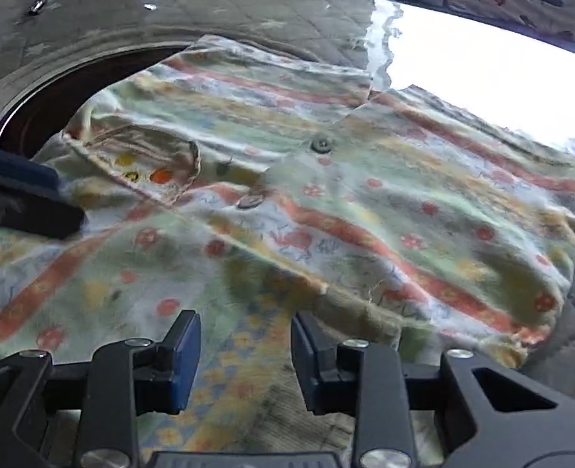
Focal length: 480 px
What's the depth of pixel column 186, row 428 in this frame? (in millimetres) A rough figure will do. 161 millimetres
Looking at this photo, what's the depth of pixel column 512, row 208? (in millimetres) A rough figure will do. 260 millimetres
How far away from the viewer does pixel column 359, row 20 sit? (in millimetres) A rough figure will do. 462 millimetres
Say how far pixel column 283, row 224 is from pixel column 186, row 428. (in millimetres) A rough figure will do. 114 millimetres
